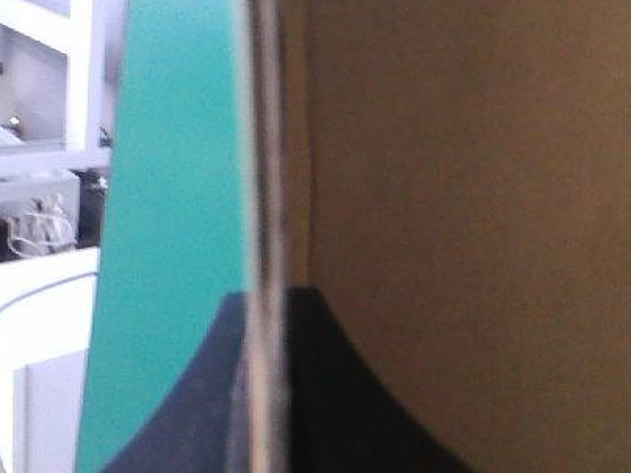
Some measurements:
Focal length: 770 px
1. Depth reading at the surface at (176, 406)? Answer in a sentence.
The distance between the lens and the surface at (176, 406) is 87 mm.
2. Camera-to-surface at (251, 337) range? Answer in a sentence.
The surface at (251, 337) has a depth from the camera of 101 mm.
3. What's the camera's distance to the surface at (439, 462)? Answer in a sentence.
The surface at (439, 462) is at a depth of 77 mm.
